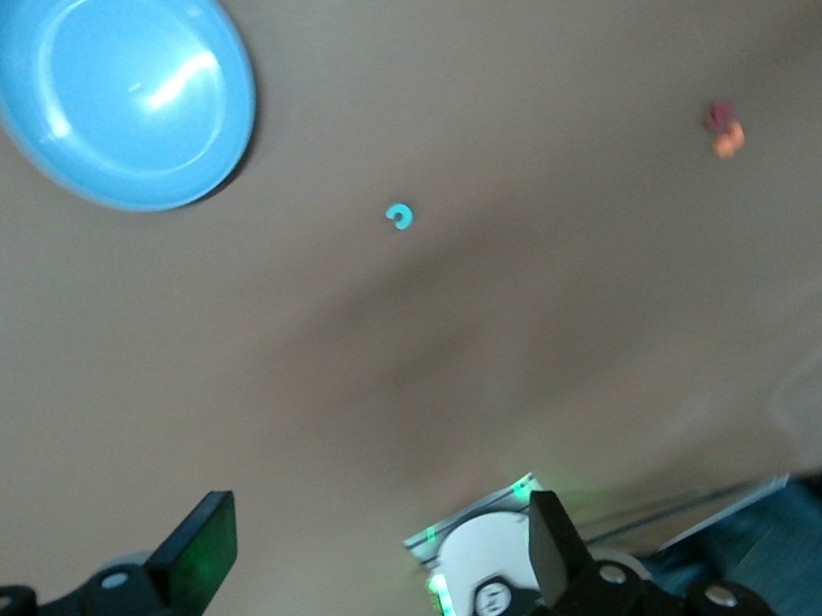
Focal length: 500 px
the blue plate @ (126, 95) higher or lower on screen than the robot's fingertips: higher
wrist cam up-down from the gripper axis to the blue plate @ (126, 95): up by 9 in
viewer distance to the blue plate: 16 in
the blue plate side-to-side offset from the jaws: left by 9 in
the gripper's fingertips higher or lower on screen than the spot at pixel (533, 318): lower
